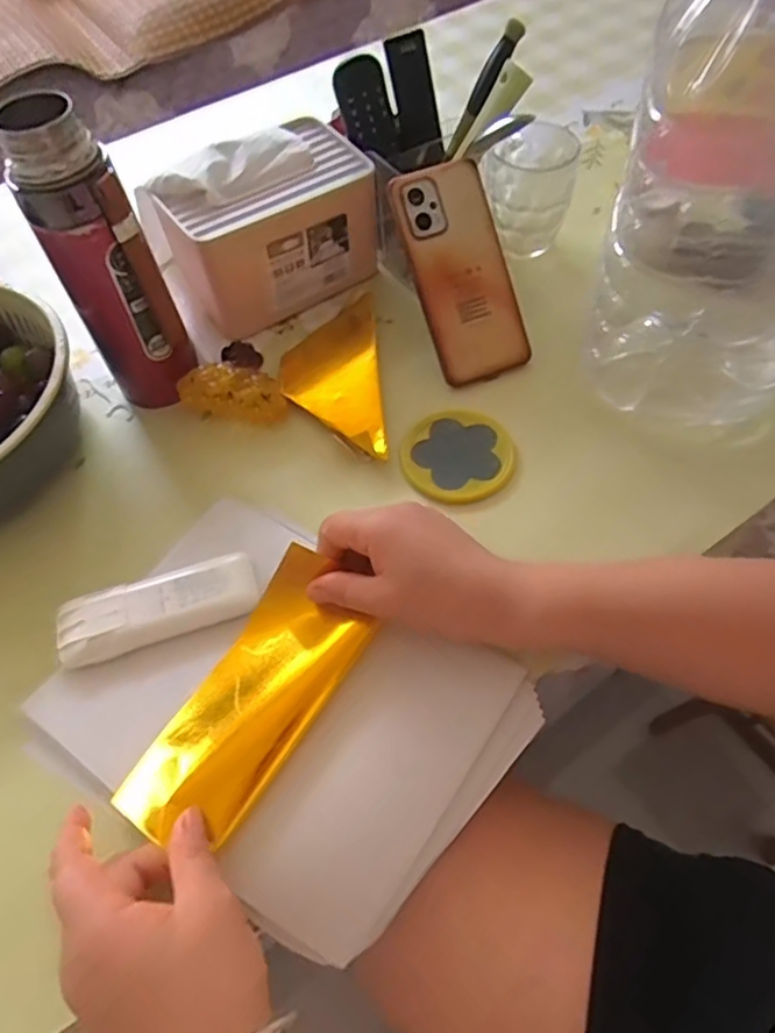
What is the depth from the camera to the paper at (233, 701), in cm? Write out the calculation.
Edges: (357, 556), (153, 843)
True span parallel to the image plane: about 20.4 cm
Span in pixels = sqrt((357 - 153)^2 + (843 - 556)^2) = 352 px
Focal length: about 660 px
Depth = focal length * true span / span in pixels = 660 * 20.4 / 352 = 38.2 cm
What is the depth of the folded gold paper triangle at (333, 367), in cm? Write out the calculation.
Edges: (365, 294), (381, 460)
True span parallel to the image plane: about 13.7 cm
Span in pixels = sqrt((381 - 365)^2 + (460 - 294)^2) = 167 px
Depth = focal length * true span / span in pixels = 660 * 13.7 / 167 = 54.1 cm
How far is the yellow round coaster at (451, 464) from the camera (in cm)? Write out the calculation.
Edges: (400, 458), (517, 458)
True span parallel to the image plane: about 8.8 cm
Span in pixels = 517 - 400 = 117 px
Depth = focal length * true span / span in pixels = 660 * 8.8 / 117 = 49.6 cm
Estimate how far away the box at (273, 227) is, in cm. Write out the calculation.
Edges: (158, 263), (374, 172)
True span parallel to the image plane: about 20.6 cm
Span in pixels = sqrt((374 - 158)^2 + (263 - 172)^2) = 234 px
Depth = focal length * true span / span in pixels = 660 * 20.6 / 234 = 58.1 cm
